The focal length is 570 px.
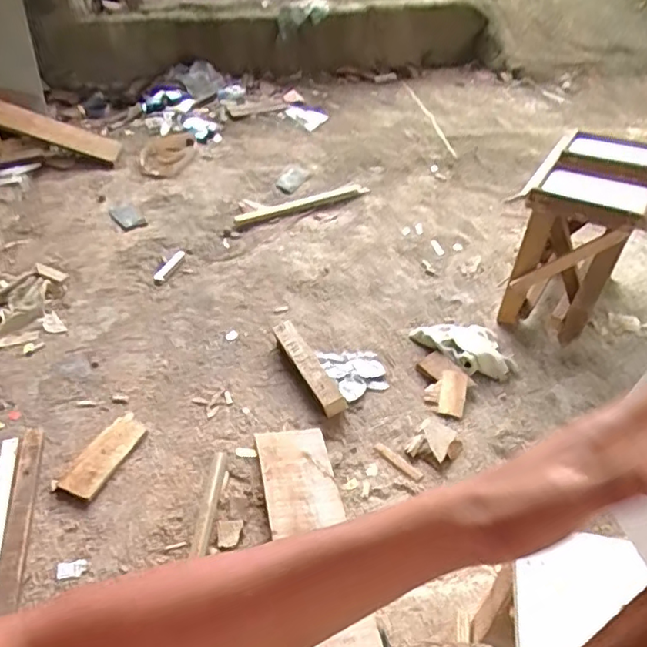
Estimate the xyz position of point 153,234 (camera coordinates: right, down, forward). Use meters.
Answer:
(-0.437, -0.226, 1.468)

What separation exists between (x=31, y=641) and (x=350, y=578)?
0.163m

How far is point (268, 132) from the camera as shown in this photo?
6.626 feet

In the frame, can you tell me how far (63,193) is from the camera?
1.640 m

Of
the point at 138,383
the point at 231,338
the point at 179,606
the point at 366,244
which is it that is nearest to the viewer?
the point at 179,606

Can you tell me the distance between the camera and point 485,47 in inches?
102.33

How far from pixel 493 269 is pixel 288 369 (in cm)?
61.0

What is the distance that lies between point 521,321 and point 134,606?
116.7 centimetres

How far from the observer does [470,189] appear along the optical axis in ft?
5.876

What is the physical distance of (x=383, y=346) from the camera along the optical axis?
3.990 ft

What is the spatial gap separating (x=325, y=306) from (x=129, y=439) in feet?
1.760

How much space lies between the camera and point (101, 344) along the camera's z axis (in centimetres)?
116.7

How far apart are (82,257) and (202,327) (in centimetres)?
39.4

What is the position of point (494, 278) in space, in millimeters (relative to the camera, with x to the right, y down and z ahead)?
(409, -105, 1417)

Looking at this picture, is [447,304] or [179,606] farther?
[447,304]

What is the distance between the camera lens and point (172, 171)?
1792 millimetres

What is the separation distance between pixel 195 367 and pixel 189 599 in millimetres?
866

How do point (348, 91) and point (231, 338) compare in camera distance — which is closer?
point (231, 338)

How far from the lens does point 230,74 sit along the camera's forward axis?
234.7 centimetres

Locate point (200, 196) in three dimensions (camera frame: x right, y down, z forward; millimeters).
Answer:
(-351, -360, 1647)

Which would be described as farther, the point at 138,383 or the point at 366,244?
the point at 366,244

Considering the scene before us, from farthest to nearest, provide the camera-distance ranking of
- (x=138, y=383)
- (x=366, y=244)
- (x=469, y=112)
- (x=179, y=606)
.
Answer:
1. (x=469, y=112)
2. (x=366, y=244)
3. (x=138, y=383)
4. (x=179, y=606)

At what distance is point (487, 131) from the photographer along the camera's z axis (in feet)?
6.947
